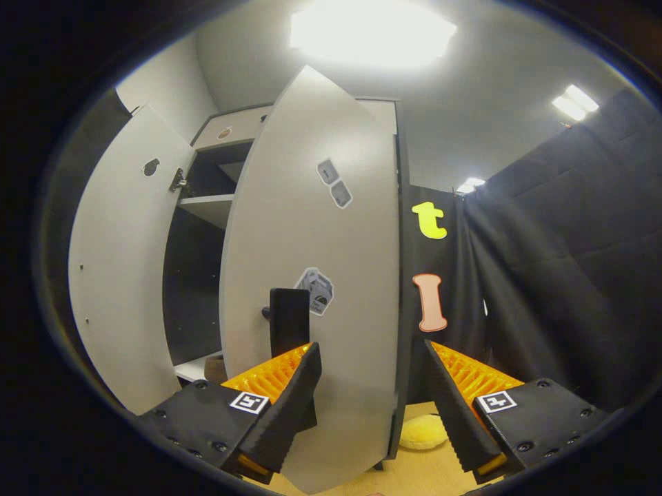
<question>What depth would a depth sensor at the camera report for the surface at (438, 303)? Answer in centimetres. A rough figure will do. Reply in plain English.</question>
<answer>The estimated depth of the surface at (438, 303) from the camera is 85 cm.</answer>
<question>Measure the surface at (461, 95) to the surface at (531, 361), straight line. Answer in centimetres. A rough figure will do. Reply in plain English.</question>
<answer>The 3D distance between the surface at (461, 95) and the surface at (531, 361) comes to 187 cm.</answer>
<question>Any idea how far the surface at (438, 303) is from the surface at (223, 178)? Answer in centimetres. A rough figure will do. Reply in plain English.</question>
<answer>Measured point to point, the surface at (438, 303) and the surface at (223, 178) are 100 cm apart.</answer>
